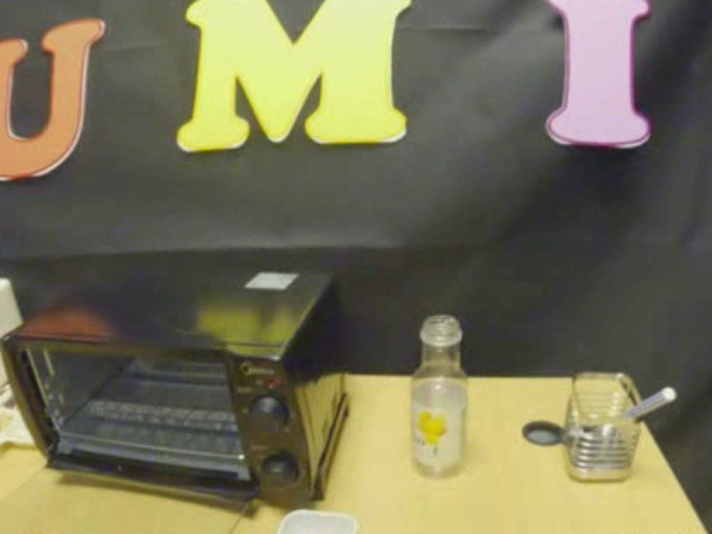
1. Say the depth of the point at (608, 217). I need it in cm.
79.0 cm.
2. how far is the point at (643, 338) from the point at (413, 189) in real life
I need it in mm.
468 mm.
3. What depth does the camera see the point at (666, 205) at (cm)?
76.7 cm.
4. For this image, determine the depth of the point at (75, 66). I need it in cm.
82.8 cm.
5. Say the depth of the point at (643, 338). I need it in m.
0.823 m.
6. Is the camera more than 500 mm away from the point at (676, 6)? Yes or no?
Yes.
